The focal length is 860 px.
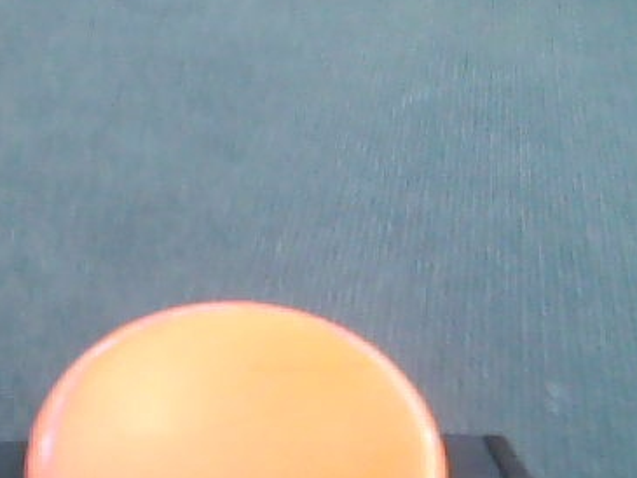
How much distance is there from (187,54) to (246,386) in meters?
0.221

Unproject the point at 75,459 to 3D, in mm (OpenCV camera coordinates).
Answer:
(-25, 23, 88)

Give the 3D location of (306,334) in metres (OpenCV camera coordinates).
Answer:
(-0.001, 0.012, 0.107)

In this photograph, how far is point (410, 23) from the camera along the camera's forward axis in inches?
13.52

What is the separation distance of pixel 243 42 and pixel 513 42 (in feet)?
0.342

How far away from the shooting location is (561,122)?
302mm

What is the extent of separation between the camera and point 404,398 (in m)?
0.099

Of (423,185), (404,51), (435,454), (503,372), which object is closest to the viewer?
(435,454)

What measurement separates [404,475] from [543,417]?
0.396 feet

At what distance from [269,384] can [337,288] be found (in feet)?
0.408

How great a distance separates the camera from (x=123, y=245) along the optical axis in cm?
22.2

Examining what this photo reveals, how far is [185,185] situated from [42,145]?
45 mm

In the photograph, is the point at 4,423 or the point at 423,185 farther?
the point at 423,185

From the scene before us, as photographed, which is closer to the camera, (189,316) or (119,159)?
(189,316)

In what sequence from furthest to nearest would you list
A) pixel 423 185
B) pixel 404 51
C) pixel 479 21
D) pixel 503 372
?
pixel 479 21 → pixel 404 51 → pixel 423 185 → pixel 503 372

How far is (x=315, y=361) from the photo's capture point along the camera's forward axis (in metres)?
0.103

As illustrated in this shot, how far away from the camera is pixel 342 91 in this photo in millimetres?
297

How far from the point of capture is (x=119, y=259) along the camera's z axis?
0.218m

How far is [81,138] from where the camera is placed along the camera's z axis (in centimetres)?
25.4

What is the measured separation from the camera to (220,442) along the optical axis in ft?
0.300

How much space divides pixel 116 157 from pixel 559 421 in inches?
5.44

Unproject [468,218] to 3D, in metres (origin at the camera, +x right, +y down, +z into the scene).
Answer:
(0.042, -0.006, 0.255)

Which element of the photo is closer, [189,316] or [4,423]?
[189,316]
